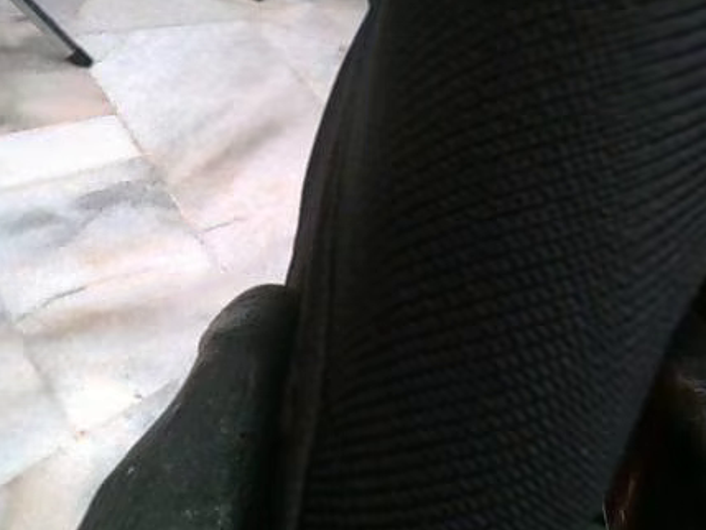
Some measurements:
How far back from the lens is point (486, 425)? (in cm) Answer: Around 5.4 cm.
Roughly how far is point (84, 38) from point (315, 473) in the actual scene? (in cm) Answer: 132.5 cm
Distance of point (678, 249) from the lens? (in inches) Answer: About 2.2 in.
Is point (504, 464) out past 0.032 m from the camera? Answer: yes
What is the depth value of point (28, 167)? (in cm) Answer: Maybe 104.0 cm.
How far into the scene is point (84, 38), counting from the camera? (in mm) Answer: I'd estimate 1225 mm.
